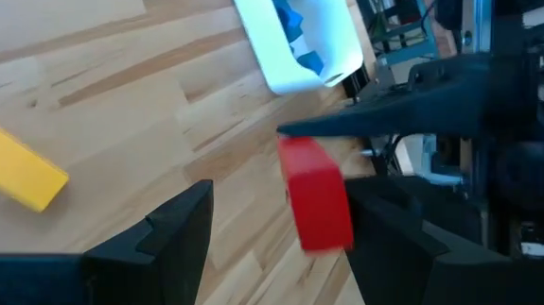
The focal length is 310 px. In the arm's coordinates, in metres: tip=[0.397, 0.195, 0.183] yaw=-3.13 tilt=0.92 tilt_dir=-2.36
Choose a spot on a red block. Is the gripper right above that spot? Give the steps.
Red block: at (310, 169)
Spot straight below the gripper: (97, 208)
Gap right in the picture: about -0.014 m (measured in the arm's xy plane; from this camera angle, the point appears right of the landing spot)
Gap up in the picture: about 0.005 m
Picture right, in the arm's axes = (cos(yaw), sin(yaw)) = (cos(-3.13), sin(-3.13)) = (-1.000, -0.012)
Picture up, in the arm's axes = (-sin(yaw), cos(yaw)) = (0.012, -1.000)
Move = gap right * picture right + gap up * picture up = -0.014 * (-1.000, -0.012) + 0.005 * (0.012, -1.000) = (0.014, -0.005) m
Target = tip + move = (0.397, 0.195) + (0.014, -0.005) = (0.411, 0.190) m
Distance to move = sqrt(0.014^2 + (-0.005)^2) = 0.015 m
Lined up (within 0.02 m)? 0.015 < 0.02, so yes
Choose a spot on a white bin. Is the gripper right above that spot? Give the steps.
White bin: at (329, 37)
Spot straight below the gripper: (97, 208)
Gap right in the picture: about 0.289 m
Gap up in the picture: about 0.258 m
Picture right, in the arm's axes = (cos(yaw), sin(yaw)) = (cos(-3.13), sin(-3.13)) = (-1.000, -0.012)
Picture up, in the arm's axes = (-sin(yaw), cos(yaw)) = (0.012, -1.000)
Move = gap right * picture right + gap up * picture up = 0.289 * (-1.000, -0.012) + 0.258 * (0.012, -1.000) = (-0.286, -0.261) m
Target = tip + move = (0.397, 0.195) + (-0.286, -0.261) = (0.111, -0.066) m
Distance to move = sqrt((-0.286)^2 + (-0.261)^2) = 0.387 m
Lined up (within 0.02 m)? 0.387 >= 0.02, so no
